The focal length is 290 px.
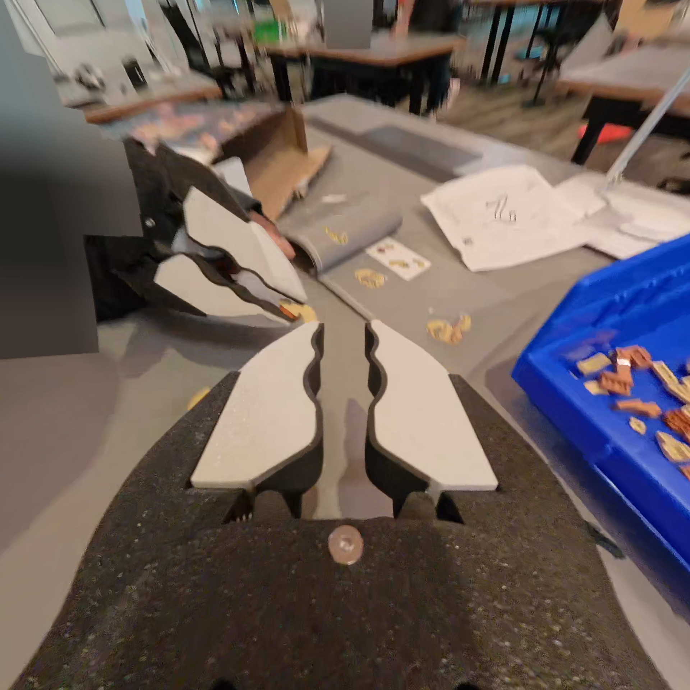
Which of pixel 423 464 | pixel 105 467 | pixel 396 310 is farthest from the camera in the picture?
pixel 396 310

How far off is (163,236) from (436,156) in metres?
0.487

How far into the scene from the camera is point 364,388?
23.3 centimetres

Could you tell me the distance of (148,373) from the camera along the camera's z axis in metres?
0.257

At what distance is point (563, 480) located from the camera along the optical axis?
0.599 ft

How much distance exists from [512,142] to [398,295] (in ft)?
10.532

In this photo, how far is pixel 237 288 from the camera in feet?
0.597

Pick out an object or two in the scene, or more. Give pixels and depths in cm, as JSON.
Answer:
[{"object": "blue bin", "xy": [560, 336], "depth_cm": 17.8}, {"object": "cardboard box", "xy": [284, 164], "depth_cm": 51.8}, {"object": "open instruction booklet", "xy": [347, 231], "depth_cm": 31.1}, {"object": "assembly", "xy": [303, 312], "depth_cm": 18.5}]

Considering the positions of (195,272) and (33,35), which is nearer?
(195,272)

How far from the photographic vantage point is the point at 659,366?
216 mm

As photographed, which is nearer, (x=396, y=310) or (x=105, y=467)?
(x=105, y=467)

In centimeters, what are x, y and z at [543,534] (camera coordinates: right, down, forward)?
(3.8, 3.6, 5.5)

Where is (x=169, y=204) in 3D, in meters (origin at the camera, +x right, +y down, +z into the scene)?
(-0.107, -0.085, 0.176)

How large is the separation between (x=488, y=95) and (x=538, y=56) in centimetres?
161.9

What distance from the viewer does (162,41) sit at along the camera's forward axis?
3817 millimetres

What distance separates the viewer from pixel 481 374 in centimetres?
23.3

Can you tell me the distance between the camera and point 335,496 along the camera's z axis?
0.612 ft

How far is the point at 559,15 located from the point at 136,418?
5.076 m
